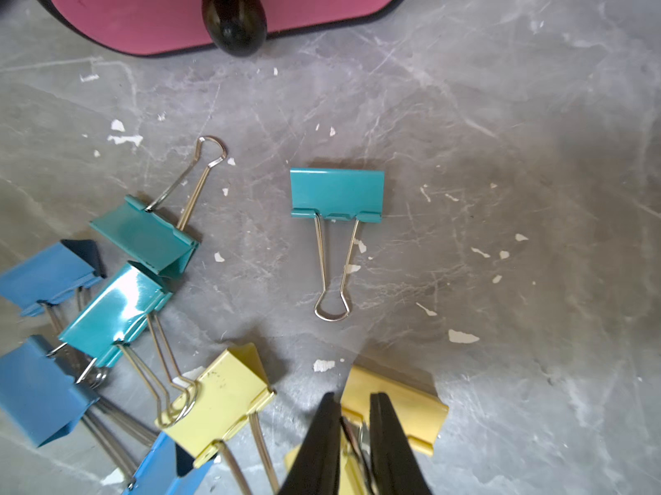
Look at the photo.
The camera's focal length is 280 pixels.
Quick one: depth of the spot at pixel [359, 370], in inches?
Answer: 5.6 inches
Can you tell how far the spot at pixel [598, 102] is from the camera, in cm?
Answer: 14.9 centimeters
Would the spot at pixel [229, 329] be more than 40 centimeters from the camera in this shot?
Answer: no
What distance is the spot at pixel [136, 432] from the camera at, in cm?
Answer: 17.3 centimeters
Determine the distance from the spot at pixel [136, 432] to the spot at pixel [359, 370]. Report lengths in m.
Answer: 0.139 meters
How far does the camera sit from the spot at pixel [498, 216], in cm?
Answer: 15.2 centimeters
